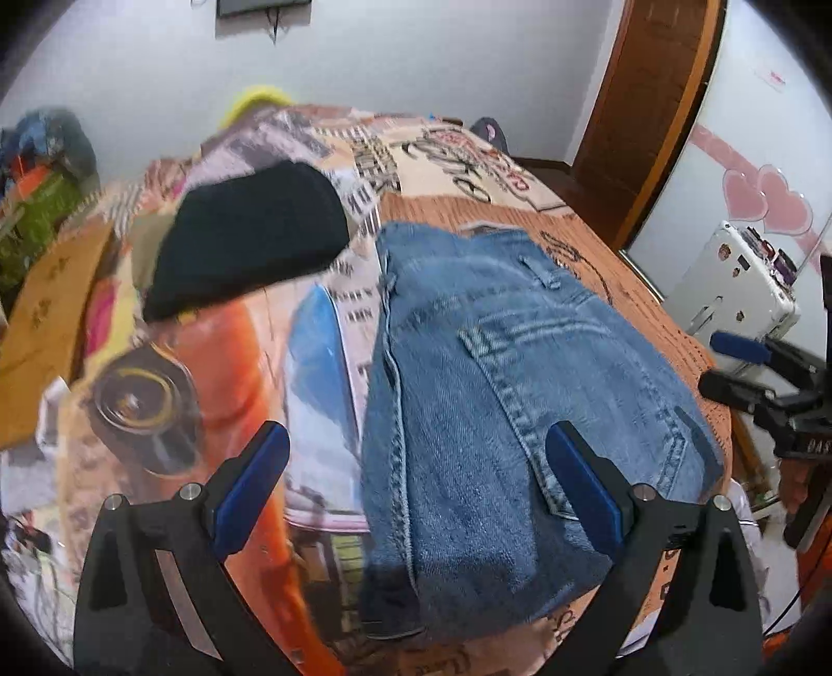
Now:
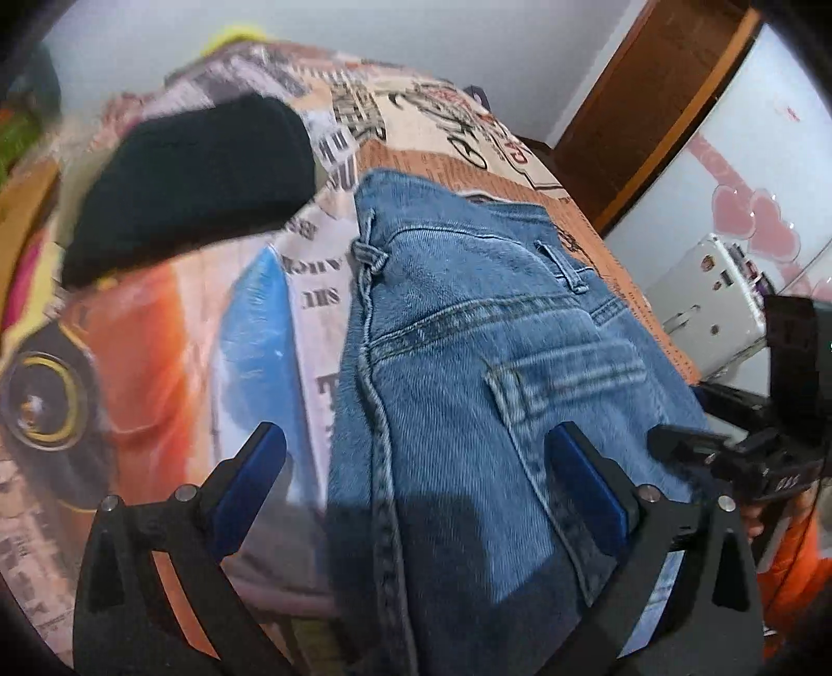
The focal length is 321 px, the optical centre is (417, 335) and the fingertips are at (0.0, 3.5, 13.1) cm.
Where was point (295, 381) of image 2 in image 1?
[343, 369]
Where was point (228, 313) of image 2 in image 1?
[292, 332]
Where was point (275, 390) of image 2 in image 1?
[329, 376]
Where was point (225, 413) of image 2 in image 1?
[293, 395]
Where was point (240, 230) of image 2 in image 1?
[294, 273]
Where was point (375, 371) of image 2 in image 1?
[392, 347]
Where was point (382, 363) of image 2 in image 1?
[397, 341]
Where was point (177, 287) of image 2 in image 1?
[248, 317]
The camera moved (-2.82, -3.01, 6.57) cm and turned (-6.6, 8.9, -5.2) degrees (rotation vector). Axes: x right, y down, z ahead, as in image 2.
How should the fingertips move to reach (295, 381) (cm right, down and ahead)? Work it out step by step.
Match in image 1: (343, 369)
Lens distortion: small
With the camera's turn undone = (343, 369) rotated by (6.6, -8.9, 5.2) degrees = (287, 323)
Disparity in y = 323 - 381 = -58 px
Pixels from centre = 323 - 335 = -12 px
Depth = (focal length × move down - pixels from centre × move ahead) / disparity = (321 × (-3.01) - (-12) × 6.57) / (-58) = (-966.21 - (-78.84)) / (-58) = -887.37 / (-58) = 15.3 cm
Right of the camera ≈ -6.2 cm
Down from the camera ≈ 2.4 cm
Offset = (right, down, depth) - fingertips = (-6.2, 2.4, 15.3) - (0.0, 3.5, 13.1) = (-6.2, -1.1, 2.2) cm
Between the fingers? no
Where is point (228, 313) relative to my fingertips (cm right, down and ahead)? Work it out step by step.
Match in image 1: (292, 332)
Lens distortion: noticeable, but triangulation still works here
With the camera's turn undone = (292, 332) rotated by (6.6, -8.9, 5.2) degrees = (231, 278)
Disparity in y = 278 - 313 = -35 px
Pixels from centre = 278 - 335 = -57 px
Depth = (focal length × move down - pixels from centre × move ahead) / disparity = (321 × (-3.01) - (-57) × 6.57) / (-35) = (-966.21 - (-374.49)) / (-35) = -591.72 / (-35) = 16.9 cm
Right of the camera ≈ -11.4 cm
Down from the camera ≈ -1.3 cm
Offset = (right, down, depth) - fingertips = (-11.4, -1.3, 16.9) - (0.0, 3.5, 13.1) = (-11.4, -4.8, 3.8) cm
Between the fingers? no
